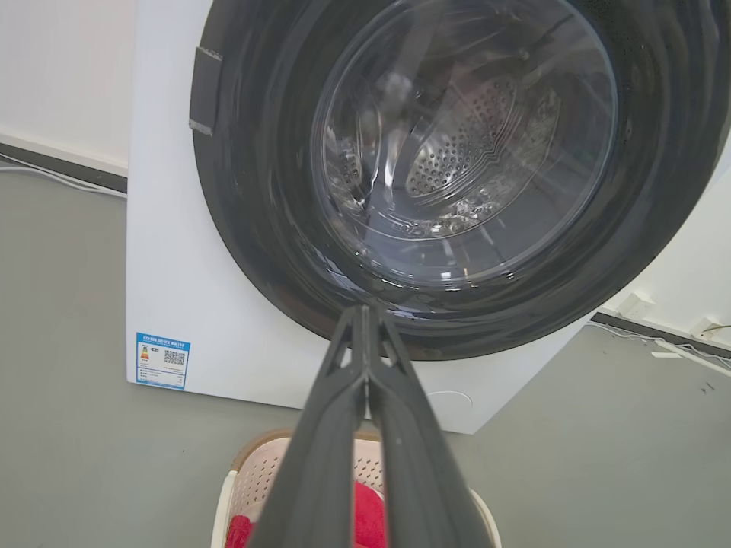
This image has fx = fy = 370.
The point at [165, 55] or the point at [155, 176], which one's closer? Answer in a sentence.
Between the point at [155, 176] and the point at [165, 55], the one more in the foreground is the point at [165, 55].
Guess how far the point at [413, 61] is from the lens. No need to be exact. Answer in a sentence.
The camera is separated from the point at [413, 61] by 32 centimeters.
How far is the point at [547, 53] from where the picture was taken? No need to be exact. Answer in a sentence.
The camera sees the point at [547, 53] at a depth of 32 centimeters.
depth of the point at [304, 246]
No need to be exact. Answer in a sentence.
The depth at the point at [304, 246] is 39 centimeters.
How far is the point at [413, 61] located from the point at [547, 53]? No need to be exact. Answer in a sentence.
The point at [413, 61] and the point at [547, 53] sit about 12 centimeters from each other.
